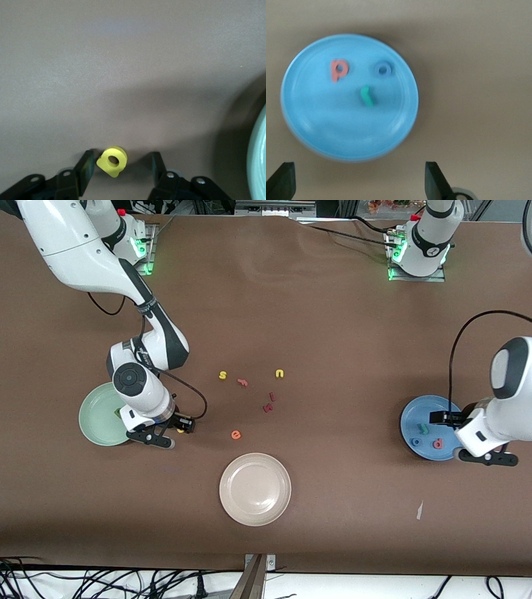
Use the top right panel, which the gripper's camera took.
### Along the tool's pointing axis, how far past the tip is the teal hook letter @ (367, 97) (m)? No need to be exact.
Still 0.17 m.

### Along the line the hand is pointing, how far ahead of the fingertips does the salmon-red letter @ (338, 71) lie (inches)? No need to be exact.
The salmon-red letter @ (338, 71): 7 in.

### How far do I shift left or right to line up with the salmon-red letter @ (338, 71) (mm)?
It's 43 mm left.

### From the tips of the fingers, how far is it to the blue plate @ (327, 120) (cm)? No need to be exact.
20 cm, roughly.

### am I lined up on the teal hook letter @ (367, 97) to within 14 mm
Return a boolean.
false

